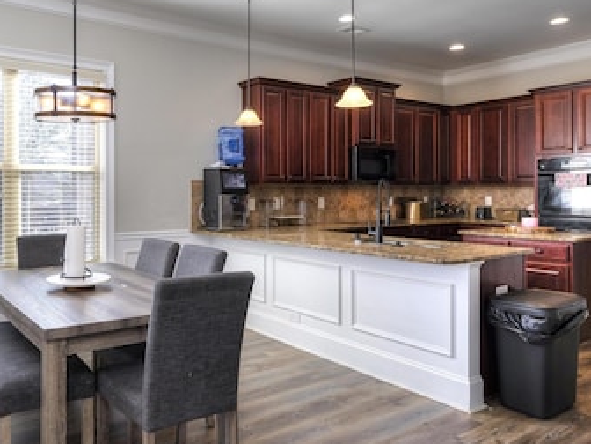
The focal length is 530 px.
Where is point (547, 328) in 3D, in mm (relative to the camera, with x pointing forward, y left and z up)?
(3181, -1336, -574)

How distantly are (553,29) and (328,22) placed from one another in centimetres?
235

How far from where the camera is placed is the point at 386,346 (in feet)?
12.3

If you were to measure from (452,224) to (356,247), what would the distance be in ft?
12.0

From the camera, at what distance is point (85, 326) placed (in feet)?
6.39

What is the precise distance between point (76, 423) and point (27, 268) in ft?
3.67

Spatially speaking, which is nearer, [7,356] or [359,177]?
[7,356]

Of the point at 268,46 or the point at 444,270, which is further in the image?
the point at 268,46

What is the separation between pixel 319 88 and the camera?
5.86 m

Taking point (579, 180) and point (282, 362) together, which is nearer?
point (282, 362)

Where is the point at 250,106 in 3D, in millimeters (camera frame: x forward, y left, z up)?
(5363, 473, 1165)

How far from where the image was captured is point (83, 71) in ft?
14.1

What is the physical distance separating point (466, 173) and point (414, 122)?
3.27 feet

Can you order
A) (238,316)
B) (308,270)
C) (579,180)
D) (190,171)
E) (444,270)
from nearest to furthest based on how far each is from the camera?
(238,316) < (444,270) < (308,270) < (190,171) < (579,180)

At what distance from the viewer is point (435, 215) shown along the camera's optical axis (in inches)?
307

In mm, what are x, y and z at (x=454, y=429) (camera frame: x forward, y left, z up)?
(3037, -817, -1095)

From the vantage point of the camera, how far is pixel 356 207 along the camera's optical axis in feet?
22.5

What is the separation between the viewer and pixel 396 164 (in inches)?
266

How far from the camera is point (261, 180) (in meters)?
5.43

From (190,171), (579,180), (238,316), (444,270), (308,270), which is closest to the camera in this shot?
(238,316)

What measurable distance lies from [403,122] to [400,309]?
3738mm

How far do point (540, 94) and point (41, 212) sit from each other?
5.46m

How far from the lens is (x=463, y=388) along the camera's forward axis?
332 cm
